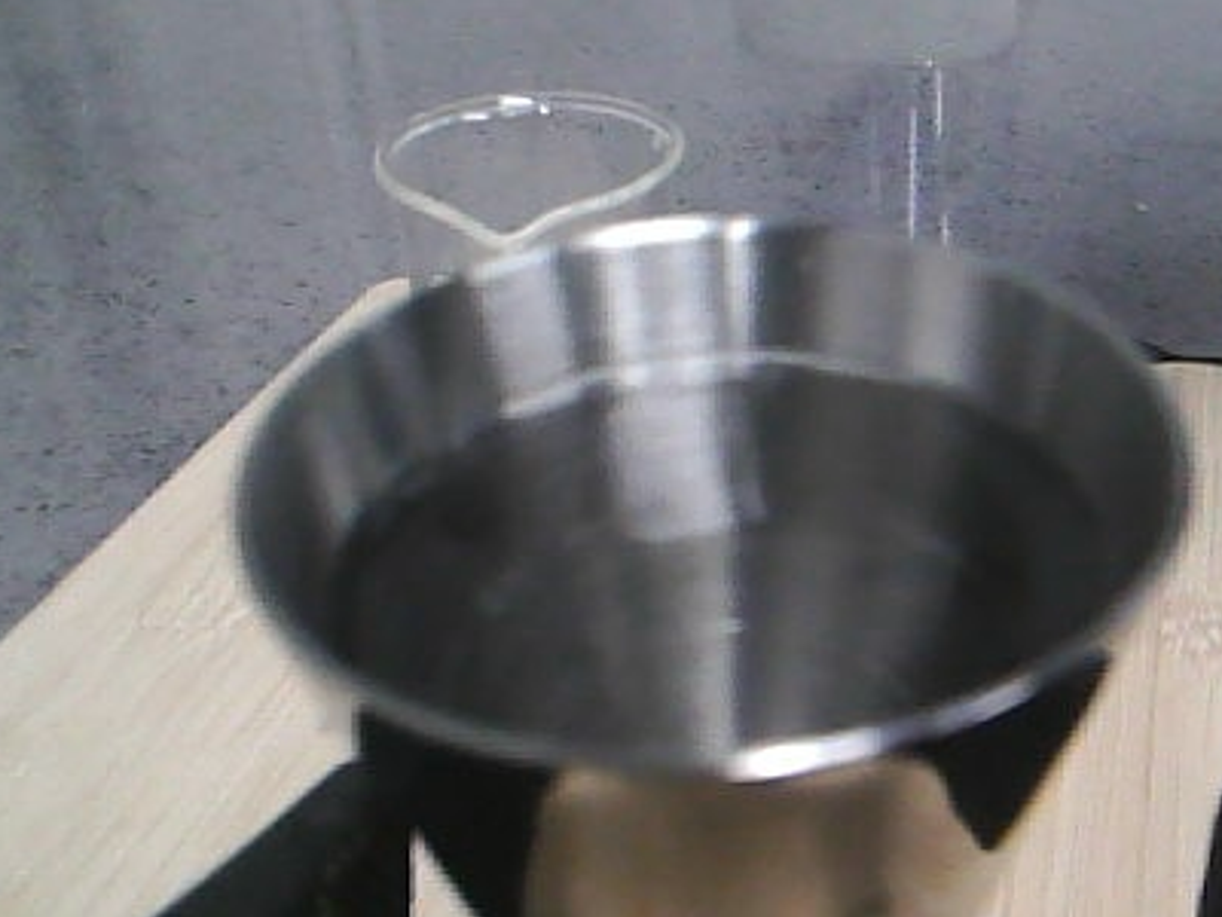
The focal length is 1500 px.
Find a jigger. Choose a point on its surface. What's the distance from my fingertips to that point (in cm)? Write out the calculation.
Where the fingertips would meet: pixel (811, 874), depth ~ 11.6 cm
Jigger: pixel (716, 551), depth ~ 9.8 cm
Ahead = object depth - fingertip depth = 9.8 - 11.6 = -1.8 cm
Right of the fingertips ~ -0.6 cm
Down from the fingertips ~ -2.6 cm
Distance = sqrt(ahead**2 + right**2 + down**2) = sqrt((-1.8)**2 + (-0.6)**2 + (-2.6)**2) = 3.2 cm
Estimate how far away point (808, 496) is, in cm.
9.8
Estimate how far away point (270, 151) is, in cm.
45.2
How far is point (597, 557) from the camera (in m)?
0.096
